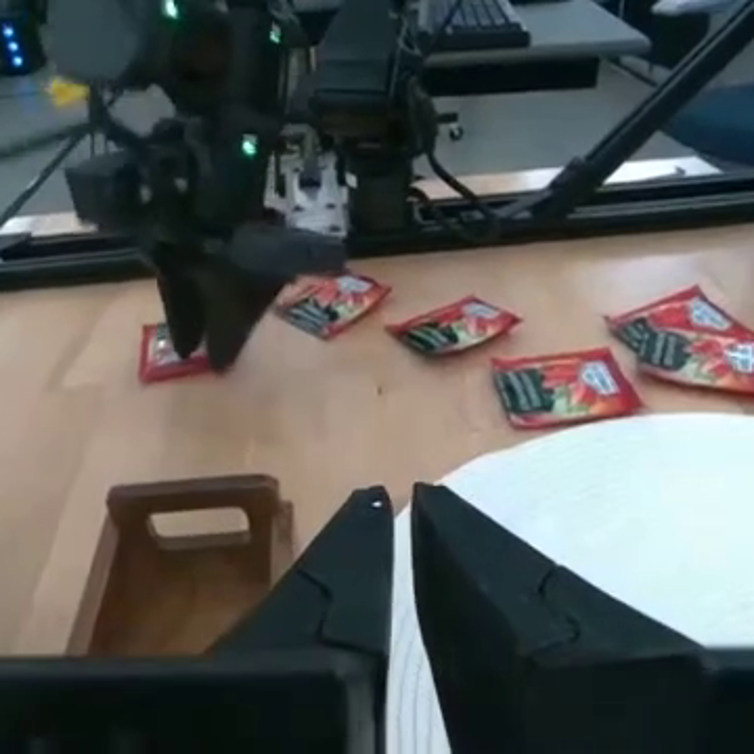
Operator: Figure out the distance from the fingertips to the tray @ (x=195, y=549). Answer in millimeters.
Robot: 215
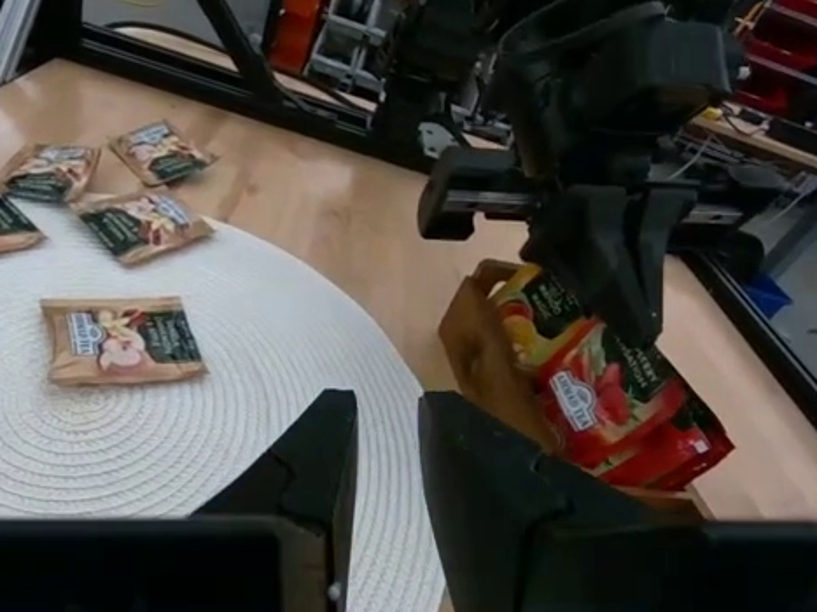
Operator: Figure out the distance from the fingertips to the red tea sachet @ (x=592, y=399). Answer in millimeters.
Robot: 213
